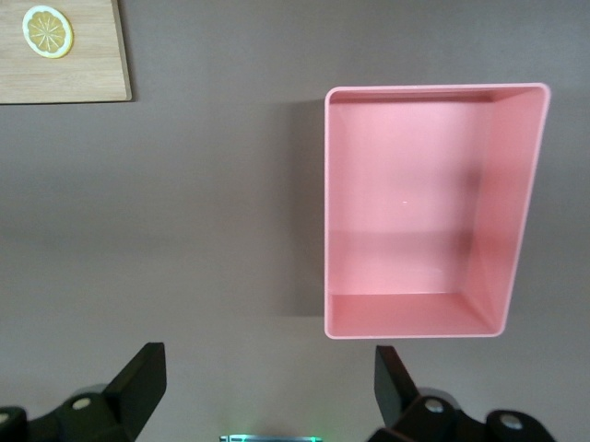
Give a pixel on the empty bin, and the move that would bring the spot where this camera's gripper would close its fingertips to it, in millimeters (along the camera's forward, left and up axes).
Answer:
[405,203], offset (355, -168, 88)

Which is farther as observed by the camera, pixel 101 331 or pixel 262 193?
pixel 101 331

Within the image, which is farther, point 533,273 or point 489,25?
point 533,273

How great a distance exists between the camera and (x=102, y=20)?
0.439 metres

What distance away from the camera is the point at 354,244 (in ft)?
1.773

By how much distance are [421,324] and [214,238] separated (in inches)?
12.83

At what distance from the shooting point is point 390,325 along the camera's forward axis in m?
0.497

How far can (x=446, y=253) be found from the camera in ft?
1.786

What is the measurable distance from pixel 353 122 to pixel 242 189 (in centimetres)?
18.2

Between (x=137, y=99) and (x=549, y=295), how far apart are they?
68.5 centimetres

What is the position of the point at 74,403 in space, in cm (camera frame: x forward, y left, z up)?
(10.3, 6.5, -5.3)

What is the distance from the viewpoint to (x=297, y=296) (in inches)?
22.56

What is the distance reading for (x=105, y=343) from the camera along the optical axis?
0.606 meters

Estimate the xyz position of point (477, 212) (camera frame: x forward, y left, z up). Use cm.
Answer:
(52.1, -26.5, 1.5)

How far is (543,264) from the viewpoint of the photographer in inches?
21.52

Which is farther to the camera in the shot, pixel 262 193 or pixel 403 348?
pixel 403 348

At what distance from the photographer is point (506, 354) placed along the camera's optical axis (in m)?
0.600

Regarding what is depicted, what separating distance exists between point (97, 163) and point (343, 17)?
1.284ft
